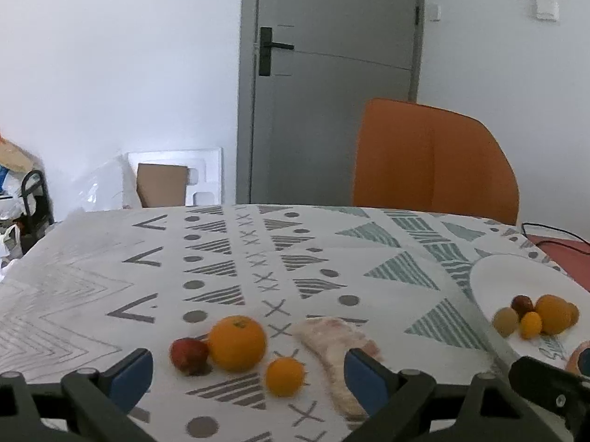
[request] In a mirror-image copy of this picture, where would the red fruit seen at (187, 354) be relative to the small orange fruit seen at (286, 373): right or left?
[reply] right
[request] If you faced the camera, which of your ears, right or left, would be farther from the red fruit seen at (187, 354)?
[reply] left
[request] Suppose the photo is turned upside down. Does the small orange fruit seen at (286, 373) end up nearer the top than the brownish round fruit seen at (522, 304)?
[reply] yes
[request] With x increasing to the right across the image, is the x-coordinate of the brownish round fruit seen at (522, 304) greater than that of the small orange fruit seen at (286, 373)?
[reply] yes
